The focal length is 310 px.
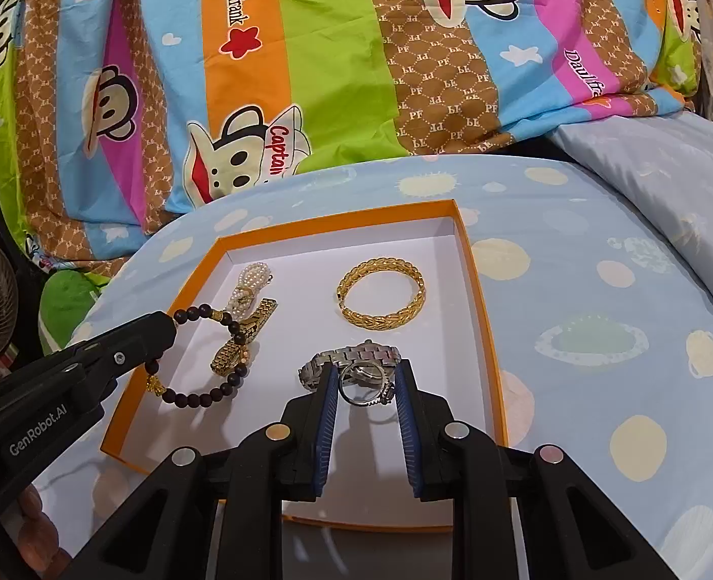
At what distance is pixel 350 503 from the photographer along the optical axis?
0.114 meters

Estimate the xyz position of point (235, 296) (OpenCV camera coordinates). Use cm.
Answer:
(-9.4, 0.5, 22.9)

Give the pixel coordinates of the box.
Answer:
(481, 320)

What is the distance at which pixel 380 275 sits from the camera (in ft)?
0.707

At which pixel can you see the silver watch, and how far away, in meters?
[350, 360], 0.153 meters

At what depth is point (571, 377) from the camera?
12.6 centimetres

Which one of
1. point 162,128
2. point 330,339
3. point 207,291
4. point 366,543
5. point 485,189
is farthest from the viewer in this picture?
point 162,128

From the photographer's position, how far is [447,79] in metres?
0.353

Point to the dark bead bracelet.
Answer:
[203,355]

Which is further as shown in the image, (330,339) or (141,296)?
(141,296)

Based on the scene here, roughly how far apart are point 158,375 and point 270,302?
0.322ft

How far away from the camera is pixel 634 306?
0.455 ft

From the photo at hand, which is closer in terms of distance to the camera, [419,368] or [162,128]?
[419,368]

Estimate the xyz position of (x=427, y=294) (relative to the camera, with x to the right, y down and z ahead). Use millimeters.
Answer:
(44, 3, 193)

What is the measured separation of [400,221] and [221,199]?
31.0cm

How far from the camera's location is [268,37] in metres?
0.360

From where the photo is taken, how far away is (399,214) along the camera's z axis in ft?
0.748

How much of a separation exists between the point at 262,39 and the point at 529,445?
1.876ft

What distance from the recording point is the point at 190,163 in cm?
42.0

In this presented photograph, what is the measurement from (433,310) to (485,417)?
0.074 m

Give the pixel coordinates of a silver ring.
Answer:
[365, 385]
